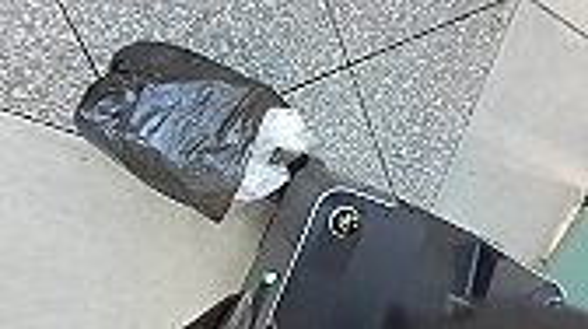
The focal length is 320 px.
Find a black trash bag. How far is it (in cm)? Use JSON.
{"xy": [169, 113], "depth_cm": 51.4}
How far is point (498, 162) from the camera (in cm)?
97.3
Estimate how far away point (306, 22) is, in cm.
78.5
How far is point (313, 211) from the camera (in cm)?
49.8
